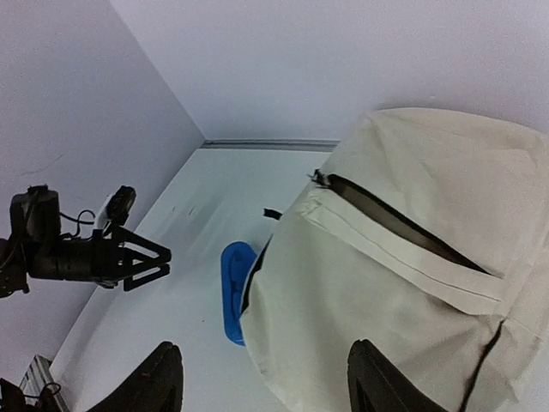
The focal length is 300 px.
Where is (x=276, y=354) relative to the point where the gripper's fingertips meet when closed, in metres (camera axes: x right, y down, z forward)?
(0.005, 0.083, 0.153)

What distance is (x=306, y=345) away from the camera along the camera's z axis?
0.779 ft

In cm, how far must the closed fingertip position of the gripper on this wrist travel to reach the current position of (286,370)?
16.7

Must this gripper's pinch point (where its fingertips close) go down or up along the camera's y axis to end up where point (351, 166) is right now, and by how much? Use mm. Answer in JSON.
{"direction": "up", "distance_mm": 89}

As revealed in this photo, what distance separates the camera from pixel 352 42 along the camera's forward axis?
39.2 cm

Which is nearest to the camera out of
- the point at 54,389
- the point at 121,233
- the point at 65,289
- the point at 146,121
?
the point at 121,233

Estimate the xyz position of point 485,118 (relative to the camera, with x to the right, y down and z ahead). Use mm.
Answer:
(245, -99, 261)

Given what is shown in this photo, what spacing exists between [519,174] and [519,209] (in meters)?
0.037

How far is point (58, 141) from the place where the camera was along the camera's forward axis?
51.3 centimetres

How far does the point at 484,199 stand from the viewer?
0.738 ft

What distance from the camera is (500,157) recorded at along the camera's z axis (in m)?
0.232

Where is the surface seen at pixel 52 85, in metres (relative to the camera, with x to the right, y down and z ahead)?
(-0.458, -0.257, 0.476)

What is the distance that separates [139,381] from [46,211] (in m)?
0.329

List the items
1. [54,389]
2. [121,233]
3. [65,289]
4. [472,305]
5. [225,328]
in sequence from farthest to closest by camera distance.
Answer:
[65,289], [54,389], [225,328], [121,233], [472,305]

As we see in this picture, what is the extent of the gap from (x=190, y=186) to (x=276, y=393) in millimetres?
538

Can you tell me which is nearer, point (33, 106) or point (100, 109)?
point (33, 106)

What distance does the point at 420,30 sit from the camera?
1.050 ft

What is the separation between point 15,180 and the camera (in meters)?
0.448

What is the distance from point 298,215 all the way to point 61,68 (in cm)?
59.2

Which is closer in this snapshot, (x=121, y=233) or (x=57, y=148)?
(x=121, y=233)

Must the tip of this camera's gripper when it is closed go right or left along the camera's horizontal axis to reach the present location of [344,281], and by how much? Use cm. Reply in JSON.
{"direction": "right", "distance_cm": 6.8}

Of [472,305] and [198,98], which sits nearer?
[472,305]

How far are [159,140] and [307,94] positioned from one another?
0.408 meters

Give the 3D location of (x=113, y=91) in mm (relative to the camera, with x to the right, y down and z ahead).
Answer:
(-365, -271, 596)

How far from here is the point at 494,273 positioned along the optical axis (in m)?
0.205

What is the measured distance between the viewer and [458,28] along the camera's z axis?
0.286 m

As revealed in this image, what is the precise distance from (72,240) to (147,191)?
40.5 centimetres
